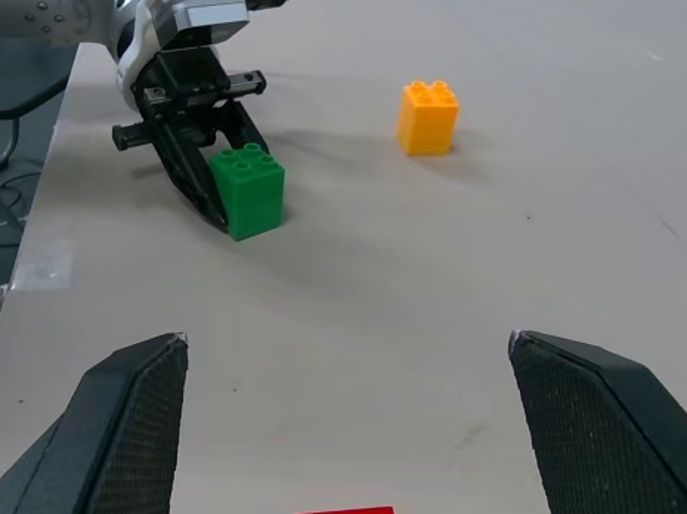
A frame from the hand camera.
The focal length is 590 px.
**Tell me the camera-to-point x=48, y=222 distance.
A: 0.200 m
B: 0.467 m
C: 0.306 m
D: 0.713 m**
C

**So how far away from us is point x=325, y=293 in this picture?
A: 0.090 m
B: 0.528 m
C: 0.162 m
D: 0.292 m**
D

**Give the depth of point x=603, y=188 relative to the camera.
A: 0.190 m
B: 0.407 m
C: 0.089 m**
B

